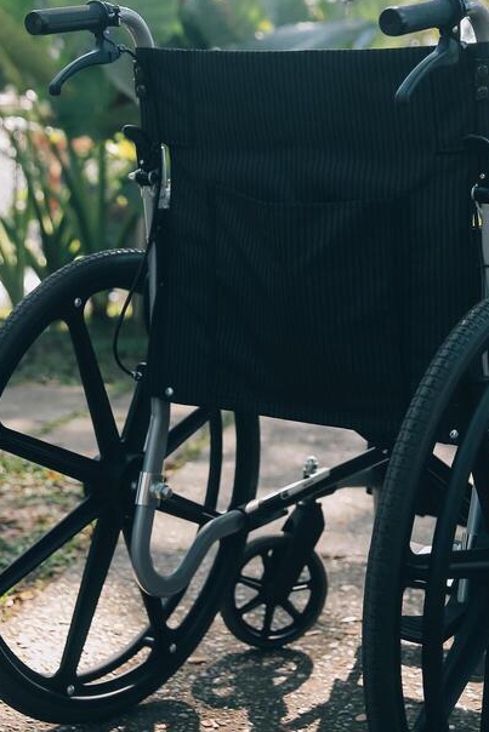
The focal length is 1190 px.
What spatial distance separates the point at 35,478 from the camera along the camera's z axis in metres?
3.92

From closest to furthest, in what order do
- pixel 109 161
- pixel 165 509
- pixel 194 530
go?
1. pixel 165 509
2. pixel 194 530
3. pixel 109 161

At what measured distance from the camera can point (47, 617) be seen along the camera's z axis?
8.84 feet

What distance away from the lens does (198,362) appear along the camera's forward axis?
213cm

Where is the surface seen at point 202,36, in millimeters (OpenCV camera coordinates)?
(-240, -1842, 6574)

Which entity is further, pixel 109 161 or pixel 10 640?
pixel 109 161

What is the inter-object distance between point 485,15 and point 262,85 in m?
0.41

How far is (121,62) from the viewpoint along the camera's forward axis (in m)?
5.90

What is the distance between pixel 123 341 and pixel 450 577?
17.3 ft

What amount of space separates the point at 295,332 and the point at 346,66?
0.45 meters

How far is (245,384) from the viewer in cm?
207

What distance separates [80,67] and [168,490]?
0.77 m

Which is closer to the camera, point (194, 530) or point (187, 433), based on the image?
point (187, 433)

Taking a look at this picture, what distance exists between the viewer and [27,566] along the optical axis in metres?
2.07

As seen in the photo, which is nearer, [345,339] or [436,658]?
[436,658]

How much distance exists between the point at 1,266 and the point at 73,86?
1709mm

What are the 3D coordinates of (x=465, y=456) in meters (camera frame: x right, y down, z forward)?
(0.29, 0.12, 1.57)

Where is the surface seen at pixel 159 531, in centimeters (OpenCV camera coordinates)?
(-23, 46, 336)

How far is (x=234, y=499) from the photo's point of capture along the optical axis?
262cm

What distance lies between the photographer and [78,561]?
10.1 feet

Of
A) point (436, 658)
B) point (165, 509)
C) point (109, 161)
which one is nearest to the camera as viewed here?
point (436, 658)

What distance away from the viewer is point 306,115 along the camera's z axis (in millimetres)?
1941

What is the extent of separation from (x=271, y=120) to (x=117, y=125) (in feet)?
14.6
